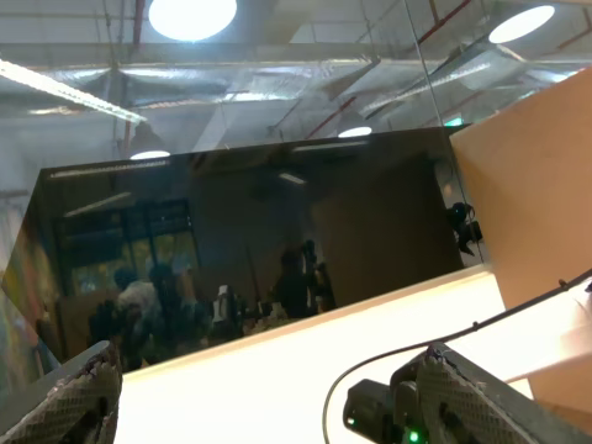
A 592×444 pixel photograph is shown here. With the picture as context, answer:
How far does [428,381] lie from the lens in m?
0.094

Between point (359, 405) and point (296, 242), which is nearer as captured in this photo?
point (359, 405)

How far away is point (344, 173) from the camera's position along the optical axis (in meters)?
1.110

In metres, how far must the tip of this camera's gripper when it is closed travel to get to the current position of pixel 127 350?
0.772

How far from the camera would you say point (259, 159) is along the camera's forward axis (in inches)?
39.54

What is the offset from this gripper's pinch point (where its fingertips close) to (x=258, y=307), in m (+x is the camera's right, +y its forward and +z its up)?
(-0.079, 0.811, -0.160)

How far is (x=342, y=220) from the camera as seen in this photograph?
3.506ft

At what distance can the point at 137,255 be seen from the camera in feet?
2.669

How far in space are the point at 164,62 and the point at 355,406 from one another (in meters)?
2.009

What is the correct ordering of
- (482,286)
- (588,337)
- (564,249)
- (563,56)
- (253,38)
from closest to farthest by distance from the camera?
(588,337) → (564,249) → (482,286) → (253,38) → (563,56)

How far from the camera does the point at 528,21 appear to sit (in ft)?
9.759

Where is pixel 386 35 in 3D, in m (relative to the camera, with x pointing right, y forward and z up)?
(0.621, 2.813, 1.294)

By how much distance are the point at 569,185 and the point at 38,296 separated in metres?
1.146

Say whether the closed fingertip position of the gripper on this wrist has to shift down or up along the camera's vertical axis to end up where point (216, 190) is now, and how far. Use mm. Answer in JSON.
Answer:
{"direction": "up", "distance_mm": 108}

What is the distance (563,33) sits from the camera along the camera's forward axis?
10.505 feet

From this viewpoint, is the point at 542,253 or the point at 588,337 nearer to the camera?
the point at 588,337

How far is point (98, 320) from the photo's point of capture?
75.0cm

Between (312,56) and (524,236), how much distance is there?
184.0 centimetres

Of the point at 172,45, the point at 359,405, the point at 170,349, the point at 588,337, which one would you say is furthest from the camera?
the point at 172,45

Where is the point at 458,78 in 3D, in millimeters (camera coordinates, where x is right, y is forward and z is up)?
(1291, 3299, 1153)

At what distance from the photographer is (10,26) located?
1.770 metres

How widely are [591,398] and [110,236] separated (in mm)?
1173

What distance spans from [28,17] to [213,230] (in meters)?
1.742

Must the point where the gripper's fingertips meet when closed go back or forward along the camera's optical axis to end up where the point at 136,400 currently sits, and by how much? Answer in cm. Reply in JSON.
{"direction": "forward", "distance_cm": 62.0}

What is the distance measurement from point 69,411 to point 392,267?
108.0 centimetres

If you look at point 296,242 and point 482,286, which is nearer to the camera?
point 296,242

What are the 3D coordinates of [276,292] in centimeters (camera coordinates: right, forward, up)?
(-4.7, 93.6, -16.5)
